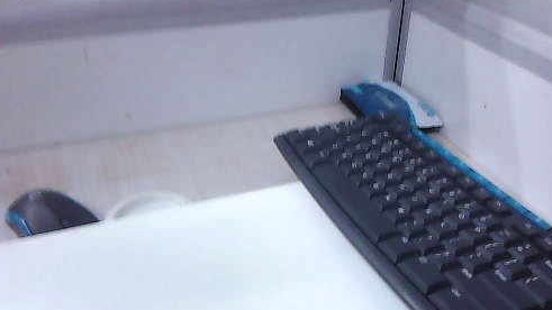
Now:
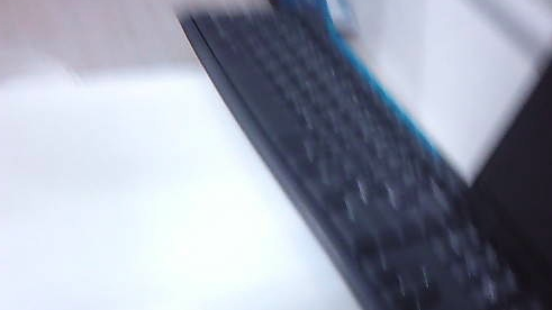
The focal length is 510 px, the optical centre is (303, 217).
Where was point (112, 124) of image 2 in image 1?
[219, 234]
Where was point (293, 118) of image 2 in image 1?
[386, 208]
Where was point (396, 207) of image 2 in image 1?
[504, 278]
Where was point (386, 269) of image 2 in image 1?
out of view
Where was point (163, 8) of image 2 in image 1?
[263, 139]
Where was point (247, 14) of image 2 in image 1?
[335, 127]
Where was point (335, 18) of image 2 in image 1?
[422, 124]
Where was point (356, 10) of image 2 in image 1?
[441, 113]
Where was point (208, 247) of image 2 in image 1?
out of view
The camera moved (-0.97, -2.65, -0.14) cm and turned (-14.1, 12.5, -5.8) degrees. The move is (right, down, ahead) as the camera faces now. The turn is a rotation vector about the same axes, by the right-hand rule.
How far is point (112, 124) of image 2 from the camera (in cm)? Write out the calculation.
Same point in image 1: (219, 234)
Lens distortion: small
With the camera's turn undone = (219, 234) rotated by (14.1, -12.5, 5.8) degrees = (100, 88)
Parallax in y = 88 − 124 = -36 px
Pixels from centre = 88 − 217 = -129 px
Depth = (focal length × move down − pixels from centre × move ahead) ÷ parallax = (510 × (-2.65) − (-129) × (-0.14)) ÷ (-36) = (-1351.5 − 18.06) ÷ (-36) = -1369.56 ÷ (-36) = 38.0 cm
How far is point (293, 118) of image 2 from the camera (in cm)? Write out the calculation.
Same point in image 1: (386, 208)
Lens distortion: small
With the camera's turn undone = (386, 208) rotated by (14.1, -12.5, 5.8) degrees = (282, 83)
Parallax in y = 83 − 118 = -35 px
Pixels from centre = 83 − 217 = -134 px
Depth = (focal length × move down − pixels from centre × move ahead) ÷ parallax = (510 × (-2.65) − (-134) × (-0.14)) ÷ (-35) = (-1351.5 − 18.76) ÷ (-35) = -1370.26 ÷ (-35) = 39.2 cm
